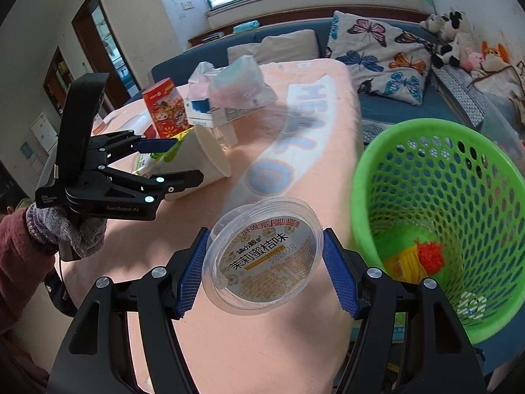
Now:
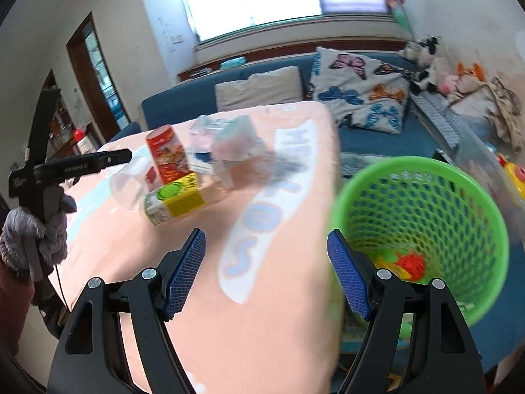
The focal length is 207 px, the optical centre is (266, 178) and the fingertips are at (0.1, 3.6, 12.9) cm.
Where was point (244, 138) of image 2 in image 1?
[248, 82]
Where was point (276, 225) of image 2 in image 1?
[285, 186]
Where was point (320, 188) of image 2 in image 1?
[338, 145]
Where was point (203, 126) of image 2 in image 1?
[203, 73]
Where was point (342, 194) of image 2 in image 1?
[366, 152]
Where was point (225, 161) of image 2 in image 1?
[227, 110]
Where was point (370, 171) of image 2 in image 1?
[394, 131]
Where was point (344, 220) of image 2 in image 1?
[365, 185]
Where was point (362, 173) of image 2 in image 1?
[386, 132]
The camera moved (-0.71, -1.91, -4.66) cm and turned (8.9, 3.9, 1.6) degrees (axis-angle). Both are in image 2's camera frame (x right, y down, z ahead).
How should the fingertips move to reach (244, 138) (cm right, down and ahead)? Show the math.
In image 1: (248, 82)
Lens distortion: too large to triangulate
Depth ≈ 27.2 cm
Right of the camera ≈ -3.0 cm
Down from the camera ≈ -5.4 cm
Offset = (right, down, depth) - fingertips = (-3.0, -5.4, 27.2) - (0.1, 3.6, 12.9) = (-3.1, -9.0, 14.3) cm
Between the fingers? no
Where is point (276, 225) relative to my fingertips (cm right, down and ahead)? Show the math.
In image 1: (285, 186)
Lens distortion: small
Corrected for the turn = (285, 186) rotated by (-8.9, -3.9, -1.6) degrees = (272, 218)
Shift in y = 218 - 225 = -7 px, too small to triangulate
Depth ≈ 26.8 cm
Right of the camera ≈ 1.4 cm
Down from the camera ≈ 6.2 cm
Offset = (right, down, depth) - fingertips = (1.4, 6.2, 26.8) - (0.1, 3.6, 12.9) = (1.3, 2.6, 13.9) cm
Between the fingers? no
